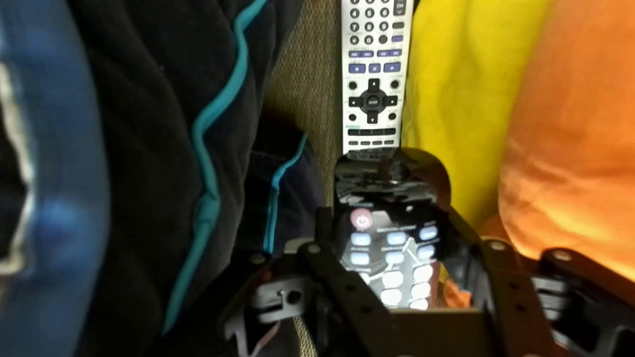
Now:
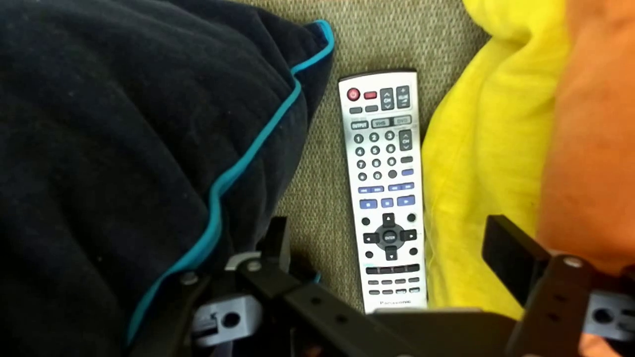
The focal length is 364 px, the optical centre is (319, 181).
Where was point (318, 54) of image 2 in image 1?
out of view
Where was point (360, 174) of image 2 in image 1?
[352, 37]
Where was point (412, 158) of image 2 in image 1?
[403, 24]
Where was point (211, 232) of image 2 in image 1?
[241, 65]
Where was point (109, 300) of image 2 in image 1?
[174, 101]
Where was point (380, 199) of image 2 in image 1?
[368, 64]
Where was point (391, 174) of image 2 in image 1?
[381, 39]
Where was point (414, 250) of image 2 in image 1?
[393, 115]
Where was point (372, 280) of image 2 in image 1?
[352, 141]
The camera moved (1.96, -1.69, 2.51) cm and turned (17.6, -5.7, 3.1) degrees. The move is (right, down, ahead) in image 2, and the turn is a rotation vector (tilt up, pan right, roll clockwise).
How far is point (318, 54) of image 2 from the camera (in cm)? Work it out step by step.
Match in image 1: out of view, so can't triangulate
Depth by eye ≈ 21.7 cm
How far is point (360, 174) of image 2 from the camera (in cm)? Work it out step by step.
Match in image 1: (352, 37)
Lens distortion: small
With the camera's turn undone = (352, 37) rotated by (-17.6, 5.7, -3.1) degrees = (381, 152)
Parallax in y = 152 - 174 = -22 px
Pixels from centre = 152 - 181 = -29 px
Depth = (focal length * move down - pixels from centre * move ahead) / parallax = (364 * (-1.69) - (-29) * 2.51) / (-22) = (-615.16 - (-72.79)) / (-22) = -542.37 / (-22) = 24.7 cm
